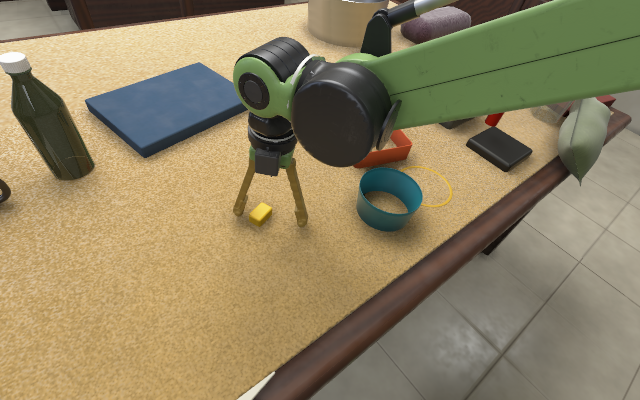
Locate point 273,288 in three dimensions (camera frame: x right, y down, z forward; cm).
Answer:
(-7.2, 13.7, 51.9)

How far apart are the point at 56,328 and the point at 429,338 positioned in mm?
1244

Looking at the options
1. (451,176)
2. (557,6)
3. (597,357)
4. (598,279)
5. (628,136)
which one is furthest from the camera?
(628,136)

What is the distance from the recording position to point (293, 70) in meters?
0.372

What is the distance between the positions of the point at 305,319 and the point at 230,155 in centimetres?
38.4

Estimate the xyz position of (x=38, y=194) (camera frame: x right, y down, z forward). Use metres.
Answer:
(-0.488, -0.010, 0.580)

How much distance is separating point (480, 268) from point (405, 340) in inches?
21.95

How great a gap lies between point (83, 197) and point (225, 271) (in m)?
0.297

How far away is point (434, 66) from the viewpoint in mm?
316

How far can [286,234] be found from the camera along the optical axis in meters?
0.590

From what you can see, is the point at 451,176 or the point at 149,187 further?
the point at 451,176

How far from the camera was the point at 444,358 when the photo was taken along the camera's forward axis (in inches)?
50.60

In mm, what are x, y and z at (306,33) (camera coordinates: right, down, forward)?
(-48, -586, 1179)

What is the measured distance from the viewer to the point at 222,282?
515mm

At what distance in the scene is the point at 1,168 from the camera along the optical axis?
60.8cm

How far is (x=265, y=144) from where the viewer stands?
434 mm

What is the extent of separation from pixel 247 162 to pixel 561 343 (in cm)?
150.2

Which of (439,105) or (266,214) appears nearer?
(439,105)

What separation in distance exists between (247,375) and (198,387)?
0.197ft

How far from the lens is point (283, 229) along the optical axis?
0.596 meters

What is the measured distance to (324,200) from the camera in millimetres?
656

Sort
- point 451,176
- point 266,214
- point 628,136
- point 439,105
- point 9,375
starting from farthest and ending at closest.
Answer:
1. point 628,136
2. point 451,176
3. point 266,214
4. point 9,375
5. point 439,105
